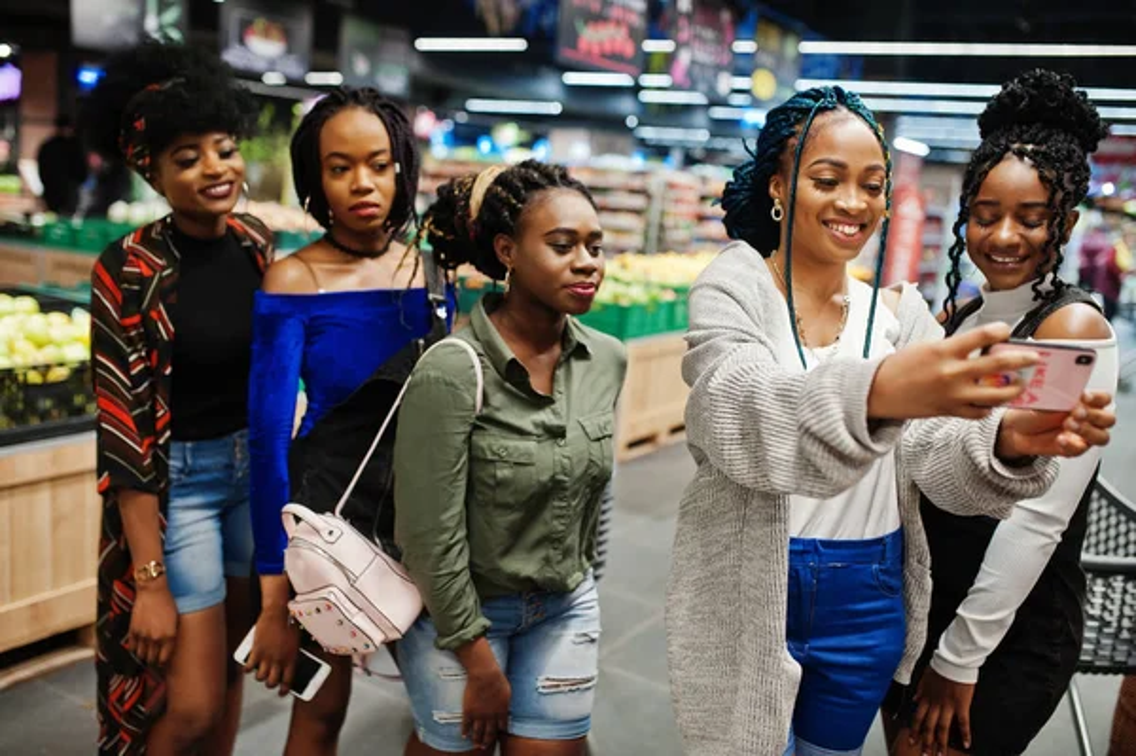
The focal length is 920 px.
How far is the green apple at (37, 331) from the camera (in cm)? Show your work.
Edge pixels: (31, 314), (38, 346)
True size ≈ 12.2 cm
Size in the image = sqrt((38 - 31)^2 + (346 - 314)^2) = 33 px
Depth = focal length * true size / size in the image = 920 * 12.2 / 33 = 340.1 cm
